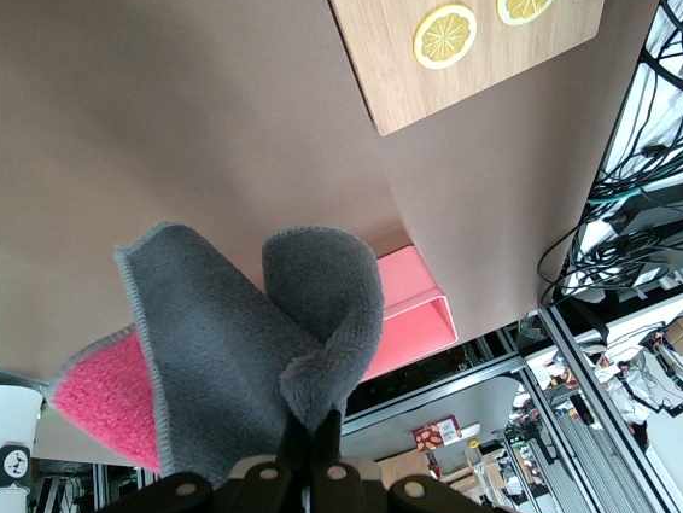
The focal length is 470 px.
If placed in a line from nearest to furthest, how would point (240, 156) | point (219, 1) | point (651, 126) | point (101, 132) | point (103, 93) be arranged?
1. point (219, 1)
2. point (103, 93)
3. point (101, 132)
4. point (240, 156)
5. point (651, 126)

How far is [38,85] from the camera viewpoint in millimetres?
347

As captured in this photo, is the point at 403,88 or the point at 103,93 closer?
the point at 103,93

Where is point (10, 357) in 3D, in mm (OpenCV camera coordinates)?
(-451, 138, 632)

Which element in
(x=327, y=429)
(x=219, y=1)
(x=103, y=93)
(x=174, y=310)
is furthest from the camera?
(x=103, y=93)

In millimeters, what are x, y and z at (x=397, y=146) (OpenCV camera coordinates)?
(63, -124, 529)

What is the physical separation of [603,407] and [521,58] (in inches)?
37.71

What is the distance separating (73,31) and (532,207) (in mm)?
654

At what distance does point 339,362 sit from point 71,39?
0.32m

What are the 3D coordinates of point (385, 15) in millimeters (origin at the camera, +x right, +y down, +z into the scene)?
(36, -196, 379)

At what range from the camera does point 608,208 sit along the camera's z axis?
2.694 ft

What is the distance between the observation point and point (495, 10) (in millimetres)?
405

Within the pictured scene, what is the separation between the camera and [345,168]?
1.742 ft

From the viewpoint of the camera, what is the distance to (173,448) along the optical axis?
0.17 m

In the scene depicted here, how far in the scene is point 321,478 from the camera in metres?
0.12

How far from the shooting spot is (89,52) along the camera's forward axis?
1.110 feet

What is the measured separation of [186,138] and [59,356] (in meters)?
0.44

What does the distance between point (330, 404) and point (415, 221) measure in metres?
0.54

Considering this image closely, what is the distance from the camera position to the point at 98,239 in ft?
1.64

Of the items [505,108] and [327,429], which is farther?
[505,108]

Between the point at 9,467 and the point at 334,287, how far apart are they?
26.61 inches

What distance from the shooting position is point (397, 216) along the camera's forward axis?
648 millimetres

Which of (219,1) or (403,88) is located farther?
(403,88)
